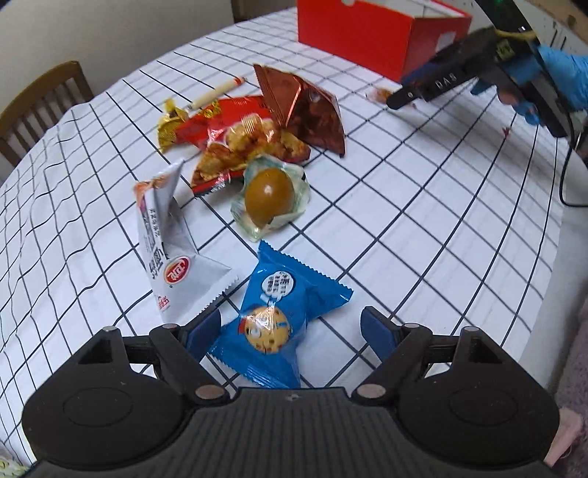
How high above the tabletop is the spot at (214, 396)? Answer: 0.124 meters
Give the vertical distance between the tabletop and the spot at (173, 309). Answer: 0.018 meters
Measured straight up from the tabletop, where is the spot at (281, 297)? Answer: 0.042 meters
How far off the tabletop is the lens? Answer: 0.192 meters
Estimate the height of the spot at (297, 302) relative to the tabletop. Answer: 0.039 meters
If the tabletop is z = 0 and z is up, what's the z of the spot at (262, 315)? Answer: 0.044 meters
